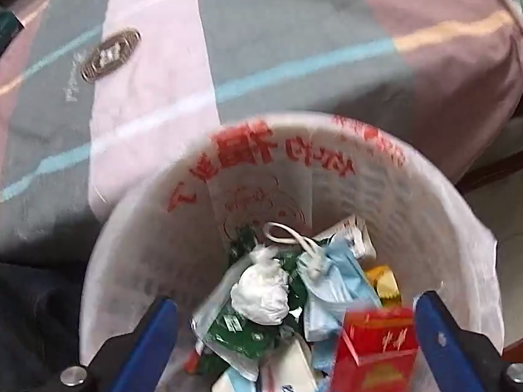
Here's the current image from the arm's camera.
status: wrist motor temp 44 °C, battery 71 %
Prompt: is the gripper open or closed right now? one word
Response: Open

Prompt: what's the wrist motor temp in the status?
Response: The wrist motor temperature is 44 °C.

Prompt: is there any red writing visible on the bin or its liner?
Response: Yes, there are red characters printed near the rim.

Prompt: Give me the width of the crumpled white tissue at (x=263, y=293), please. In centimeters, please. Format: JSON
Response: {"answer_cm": 4.1}

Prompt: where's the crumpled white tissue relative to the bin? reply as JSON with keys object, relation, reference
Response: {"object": "crumpled white tissue", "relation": "in", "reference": "bin"}

